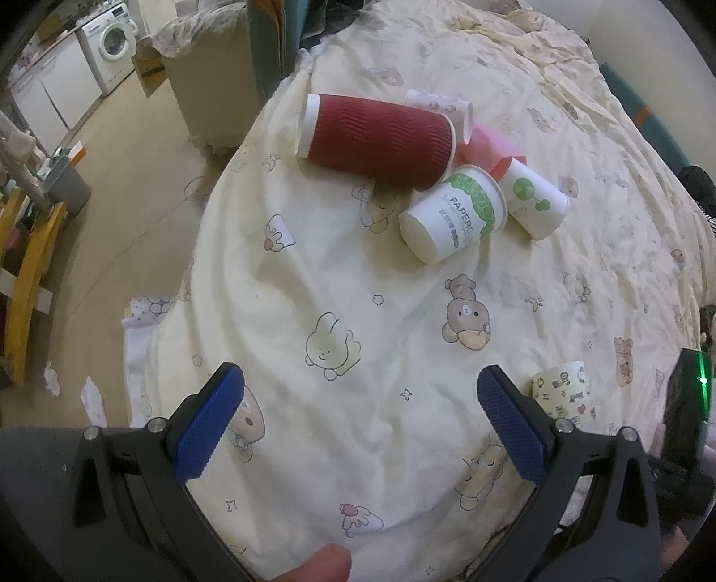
**Question:** How much distance lies between the green-print cup at [454, 220] and the bedspread at [340, 278], point to point? Tell me briefly.
**Answer:** They're about 10.4 cm apart.

**Question:** How much distance lies between pixel [556, 286] and the red ribbed cup at [376, 137], point to point? Tell me briefly.
**Answer:** They're about 25.8 cm apart.

**Question:** How much distance lies between pixel [214, 280] and pixel [214, 164], point to point? Tell me briefly.
**Answer:** They're about 89.7 cm apart.

**Question:** How much distance lies between pixel [467, 482] and pixel [368, 333], point to point? Tell me briefly.
**Answer:** They're about 15.2 cm apart.

**Question:** How much distance lies between pixel [239, 177] and pixel [185, 117], point to point? Tell me briefly.
**Answer:** They're about 74.9 cm apart.

**Question:** what is distance of the bedspread at [340, 278] to the camera
Tell me briefly.
**Answer:** Roughly 22.2 cm from the viewpoint.

